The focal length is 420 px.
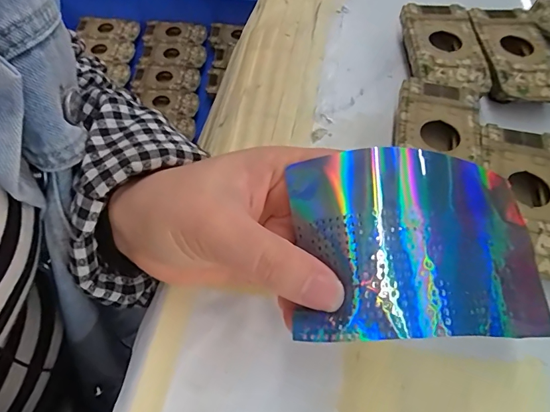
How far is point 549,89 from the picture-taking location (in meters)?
0.286

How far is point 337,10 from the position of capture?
0.366 m

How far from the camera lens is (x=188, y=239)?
168 mm

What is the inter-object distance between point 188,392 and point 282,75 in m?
0.221

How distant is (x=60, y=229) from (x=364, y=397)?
17.2 cm

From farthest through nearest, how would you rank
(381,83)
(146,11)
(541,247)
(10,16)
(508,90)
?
1. (146,11)
2. (381,83)
3. (508,90)
4. (541,247)
5. (10,16)

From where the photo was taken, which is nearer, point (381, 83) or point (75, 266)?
point (75, 266)

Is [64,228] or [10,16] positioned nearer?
[10,16]

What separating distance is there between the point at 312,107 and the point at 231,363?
181 millimetres

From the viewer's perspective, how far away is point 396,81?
0.318 m

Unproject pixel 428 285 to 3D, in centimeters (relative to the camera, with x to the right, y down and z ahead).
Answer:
(5.7, 2.9, 15.3)

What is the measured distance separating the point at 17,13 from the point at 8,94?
3.6cm

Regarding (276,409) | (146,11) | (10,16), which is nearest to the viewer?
(10,16)

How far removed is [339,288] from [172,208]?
0.075m

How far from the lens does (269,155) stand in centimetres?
19.2

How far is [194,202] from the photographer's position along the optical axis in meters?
0.170

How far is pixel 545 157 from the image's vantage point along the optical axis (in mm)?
246

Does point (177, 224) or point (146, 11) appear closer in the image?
point (177, 224)

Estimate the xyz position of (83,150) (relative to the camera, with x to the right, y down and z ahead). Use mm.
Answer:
(-92, -27, 201)

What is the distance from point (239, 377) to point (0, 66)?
16.5 cm

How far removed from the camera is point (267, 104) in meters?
0.294

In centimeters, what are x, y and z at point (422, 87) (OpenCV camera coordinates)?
(9.9, -7.9, 27.6)

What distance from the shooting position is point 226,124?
0.941ft
